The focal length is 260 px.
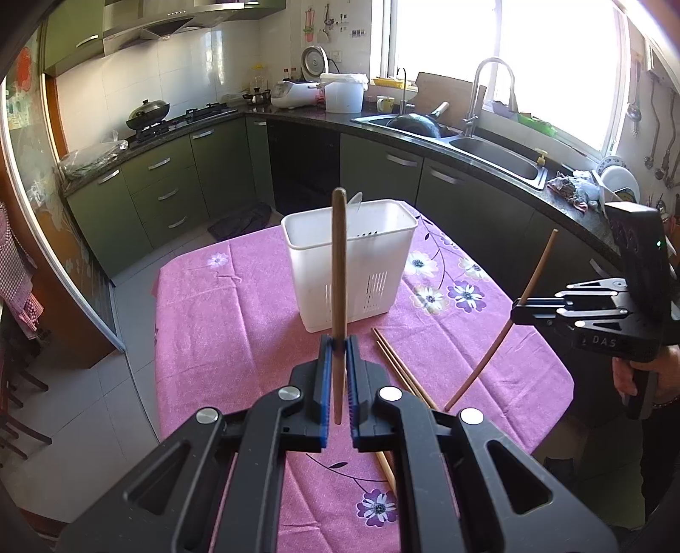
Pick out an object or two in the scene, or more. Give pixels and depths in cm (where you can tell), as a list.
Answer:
- sink (493, 157): 90.7 cm
- wok (146, 113): 103.1 cm
- white slotted utensil holder (350, 264)
- pink flowered tablecloth (238, 323): 37.1 cm

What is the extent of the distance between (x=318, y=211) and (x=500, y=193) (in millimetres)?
644

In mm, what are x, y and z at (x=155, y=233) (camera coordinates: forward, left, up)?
(1424, 1213, 303)

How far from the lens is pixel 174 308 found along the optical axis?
38.3 cm

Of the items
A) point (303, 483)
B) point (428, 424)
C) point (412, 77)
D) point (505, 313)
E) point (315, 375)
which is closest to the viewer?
point (428, 424)

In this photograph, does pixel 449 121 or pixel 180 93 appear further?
pixel 180 93

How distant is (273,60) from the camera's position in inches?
58.98

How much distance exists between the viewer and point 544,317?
0.542ft

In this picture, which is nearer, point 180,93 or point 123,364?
point 123,364

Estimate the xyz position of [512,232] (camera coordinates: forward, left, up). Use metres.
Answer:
(0.674, -0.544, 0.147)

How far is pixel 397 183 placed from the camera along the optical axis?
929 millimetres

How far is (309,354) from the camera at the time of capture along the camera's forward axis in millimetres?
339

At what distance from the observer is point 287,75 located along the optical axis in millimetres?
1473

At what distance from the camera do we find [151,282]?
4.554ft

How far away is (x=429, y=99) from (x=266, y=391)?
4.644 ft

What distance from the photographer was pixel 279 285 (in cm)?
42.6

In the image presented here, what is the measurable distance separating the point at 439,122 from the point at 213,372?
132.5 cm

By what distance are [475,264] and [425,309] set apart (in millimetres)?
174
